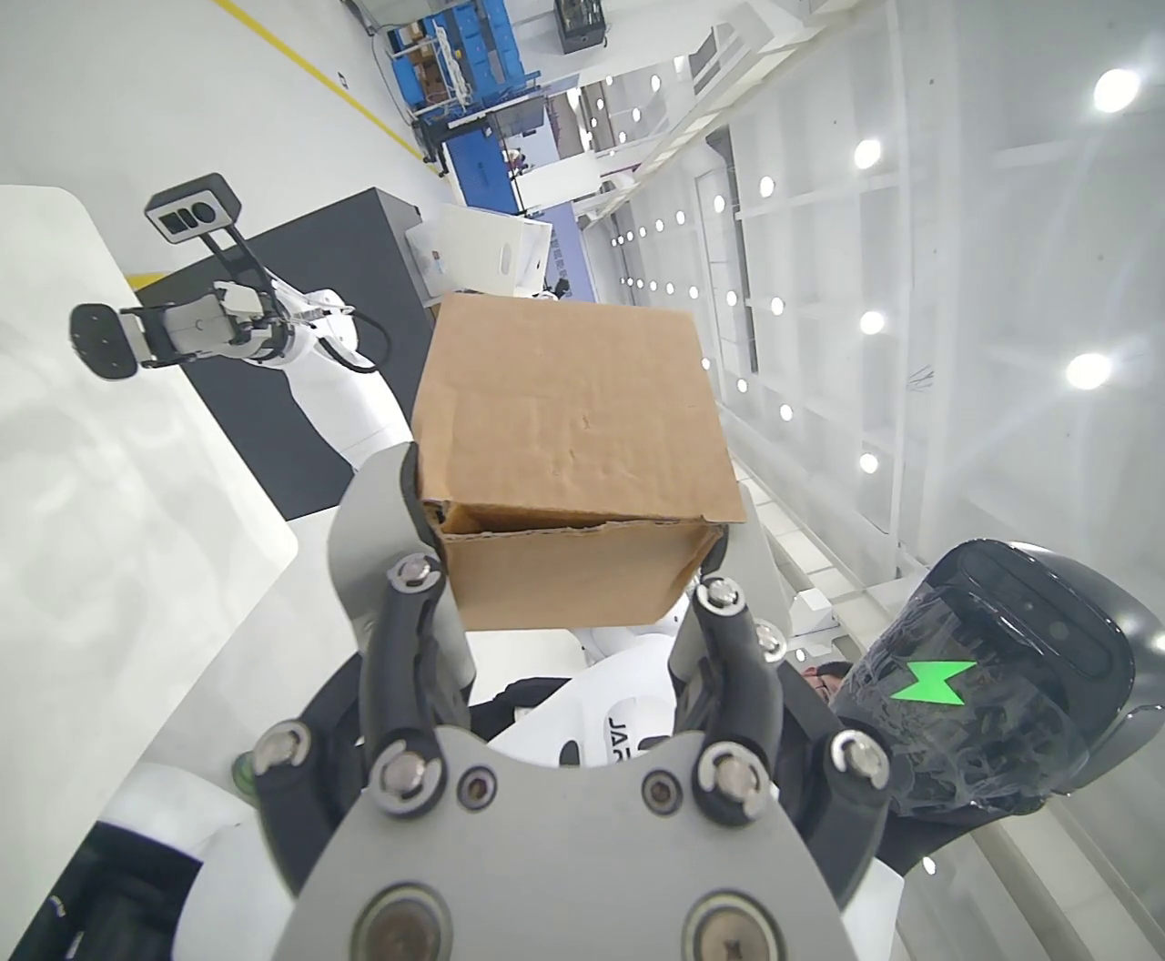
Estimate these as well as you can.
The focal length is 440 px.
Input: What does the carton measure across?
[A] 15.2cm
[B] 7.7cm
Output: B
